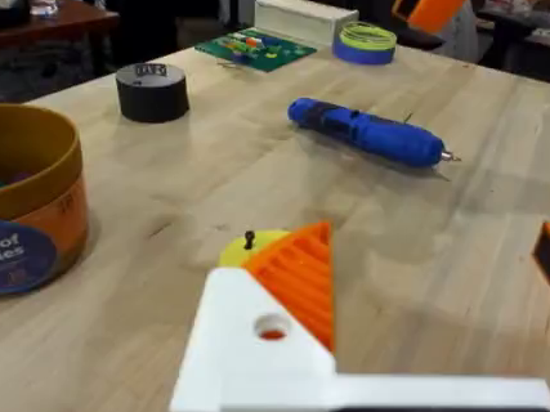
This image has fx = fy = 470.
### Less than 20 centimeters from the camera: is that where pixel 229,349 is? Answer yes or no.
yes

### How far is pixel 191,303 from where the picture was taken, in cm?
About 37.4 centimeters.

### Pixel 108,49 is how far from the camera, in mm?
Around 2884 millimeters.

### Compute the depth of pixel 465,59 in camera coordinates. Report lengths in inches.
I'd say 62.9 inches.

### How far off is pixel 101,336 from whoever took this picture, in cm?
It's 34.7 centimeters away.

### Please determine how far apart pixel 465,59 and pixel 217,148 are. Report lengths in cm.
Estimated: 133.8 centimeters.

